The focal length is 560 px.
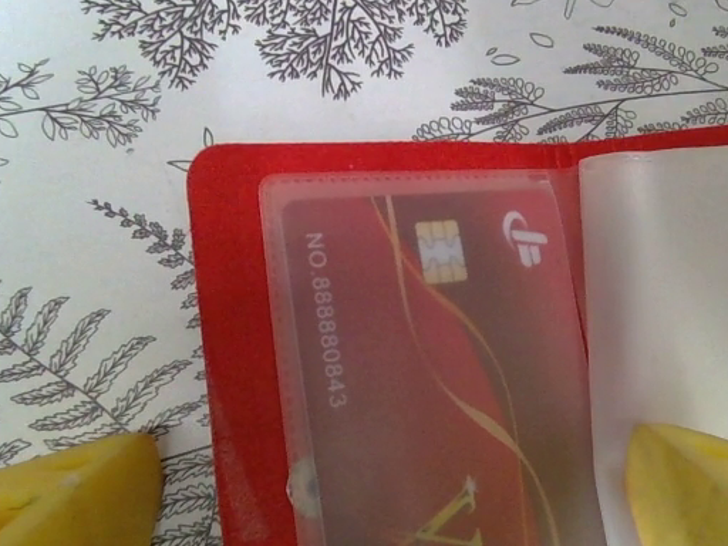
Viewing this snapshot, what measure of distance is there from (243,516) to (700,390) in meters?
0.082

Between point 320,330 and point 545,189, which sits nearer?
point 320,330

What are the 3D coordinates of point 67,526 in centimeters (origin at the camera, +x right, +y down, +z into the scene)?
(-3.7, 3.2, 7.1)

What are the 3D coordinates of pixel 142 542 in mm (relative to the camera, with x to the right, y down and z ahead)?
(-35, 43, 91)

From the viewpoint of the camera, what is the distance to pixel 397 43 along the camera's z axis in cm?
11.8

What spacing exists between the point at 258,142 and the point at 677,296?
0.087 metres

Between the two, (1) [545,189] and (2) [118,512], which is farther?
(1) [545,189]

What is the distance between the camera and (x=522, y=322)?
0.316ft

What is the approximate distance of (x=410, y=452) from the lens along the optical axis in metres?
0.084

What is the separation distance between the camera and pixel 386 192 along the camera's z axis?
91 mm

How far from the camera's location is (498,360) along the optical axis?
93mm

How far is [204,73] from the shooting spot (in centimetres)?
11.4

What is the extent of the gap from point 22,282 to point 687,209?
0.128 metres

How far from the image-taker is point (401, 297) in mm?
88

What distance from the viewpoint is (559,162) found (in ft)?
0.366

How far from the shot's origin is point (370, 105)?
11.5 cm

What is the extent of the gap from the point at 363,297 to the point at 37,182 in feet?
0.229

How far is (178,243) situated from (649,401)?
92mm

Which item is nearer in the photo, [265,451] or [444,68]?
[265,451]

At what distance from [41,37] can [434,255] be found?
93mm

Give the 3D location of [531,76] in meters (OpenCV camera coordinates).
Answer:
(0.036, -0.043, 0.118)
